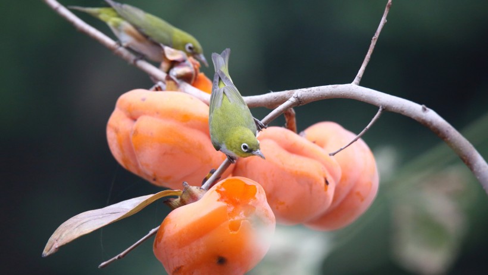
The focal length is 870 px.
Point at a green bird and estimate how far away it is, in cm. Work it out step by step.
Position in the image: (231, 116)
Edge pixels: (215, 53), (241, 156)
Span in pixels = √((241 − 215)² + (156 − 53)²) = 106 px
Physical span ≈ 8.5 cm
Distance from the camera = focal length × physical span ÷ span in pixels = 870 × 8.5 ÷ 106 = 69.8 cm
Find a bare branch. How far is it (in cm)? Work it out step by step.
Position in the image: (130, 248)
Edge pixels: (99, 268), (159, 228)
Span in pixels = √((159 − 99)² + (268 − 228)²) = 72 px
Physical span ≈ 4.5 cm
Distance from the camera = focal length × physical span ÷ span in pixels = 870 × 4.5 ÷ 72 = 54.4 cm
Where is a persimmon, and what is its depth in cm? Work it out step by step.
Position in the image: (162, 137)
Edge pixels: (113, 111), (230, 172)
Span in pixels = √((230 − 113)² + (172 − 111)²) = 132 px
Physical span ≈ 9.6 cm
Distance from the camera = focal length × physical span ÷ span in pixels = 870 × 9.6 ÷ 132 = 63.3 cm
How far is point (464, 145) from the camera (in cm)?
54.0
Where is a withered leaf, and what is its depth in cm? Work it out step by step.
Position in the image: (99, 219)
Edge pixels: (42, 252), (179, 190)
Span in pixels = √((179 − 42)² + (252 − 190)²) = 150 px
Physical span ≈ 9.0 cm
Distance from the camera = focal length × physical span ÷ span in pixels = 870 × 9.0 ÷ 150 = 52.2 cm
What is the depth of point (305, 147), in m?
0.643
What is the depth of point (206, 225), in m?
0.526
